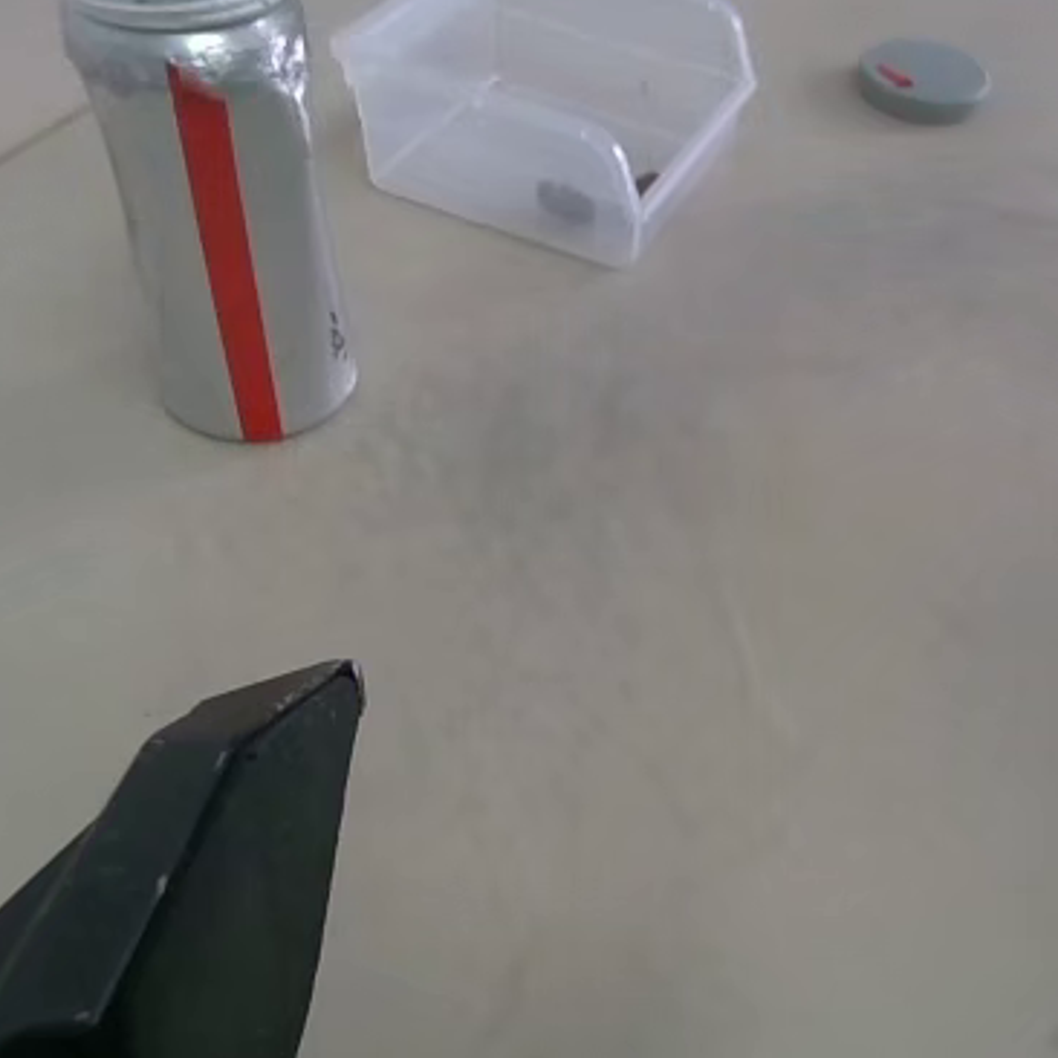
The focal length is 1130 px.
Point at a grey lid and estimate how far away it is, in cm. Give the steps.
Location: (926, 85)
Endpoints: (859, 74), (988, 90)
Span in the image = sqrt((988 - 859)^2 + (90 - 74)^2) = 130 px
Actual span ≈ 5.1 cm
Depth = focal length * actual span / span in the image = 1130 * 5.1 / 130 = 44.3 cm
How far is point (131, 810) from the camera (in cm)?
6.8
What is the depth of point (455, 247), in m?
0.346
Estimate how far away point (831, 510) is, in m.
0.287
